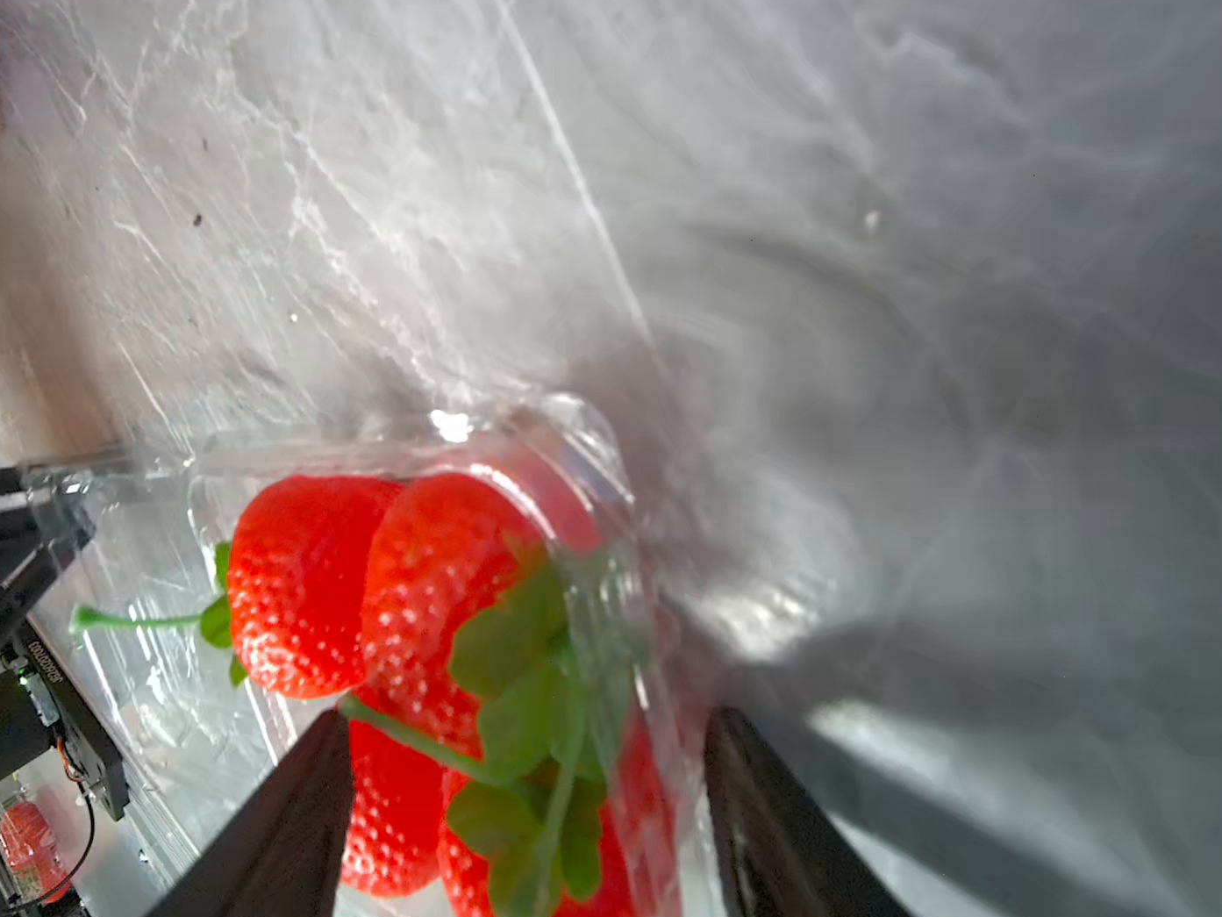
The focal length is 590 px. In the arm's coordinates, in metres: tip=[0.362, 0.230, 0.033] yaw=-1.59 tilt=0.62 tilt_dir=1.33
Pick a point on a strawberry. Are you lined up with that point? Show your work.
Strawberry: pixel (390, 836)
Spot straight below the gripper: (595, 662)
Gap right in the picture ≈ -0.018 m
Gap up in the picture ≈ -0.016 m
Picture right, in the arm's axes = (cos(yaw), sin(yaw)) = (cos(-1.59), sin(-1.59)) = (-0.019, -1.000)
Picture up, in the arm's axes = (-sin(yaw), cos(yaw)) = (1.000, -0.019)
Move = gap right * picture right + gap up * picture up = -0.018 * (-0.019, -1.000) + (-0.016) * (1.000, -0.019) = (-0.016, 0.018) m
Goal = tip + move = (0.362, 0.230) + (-0.016, 0.018) = (0.346, 0.248) m
Length of the move = sqrt((-0.016)^2 + 0.018^2) = 0.024 m
Lined up (within 0.02 m)? 0.024 >= 0.02, so no
